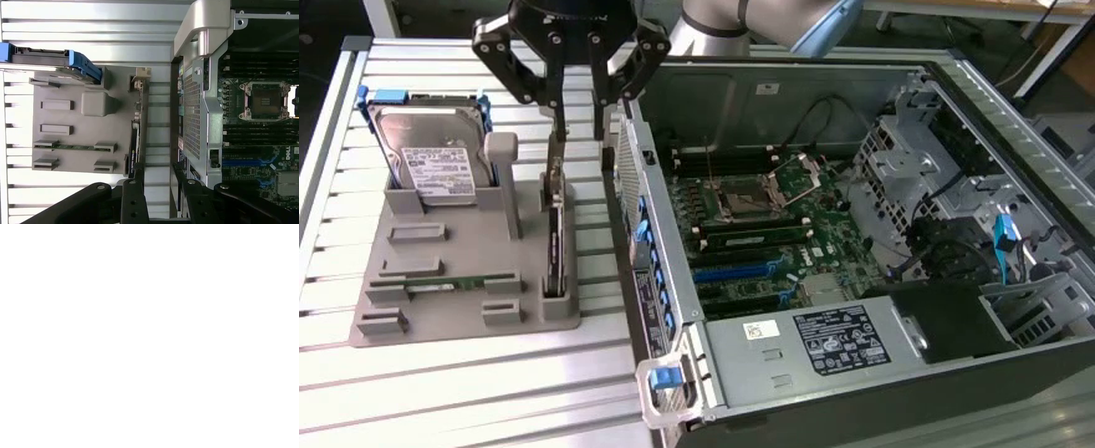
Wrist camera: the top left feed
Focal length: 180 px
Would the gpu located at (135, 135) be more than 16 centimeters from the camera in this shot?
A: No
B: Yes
B
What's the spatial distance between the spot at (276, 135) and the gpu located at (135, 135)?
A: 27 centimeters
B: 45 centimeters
A
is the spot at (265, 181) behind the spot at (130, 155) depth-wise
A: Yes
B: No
A
